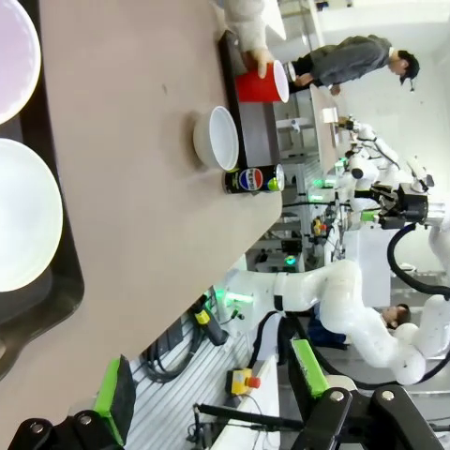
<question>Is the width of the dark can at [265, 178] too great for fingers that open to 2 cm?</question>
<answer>Yes</answer>
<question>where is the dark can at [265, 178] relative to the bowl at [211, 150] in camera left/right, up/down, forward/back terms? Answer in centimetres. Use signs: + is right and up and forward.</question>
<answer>11.3, -2.6, 11.8</answer>
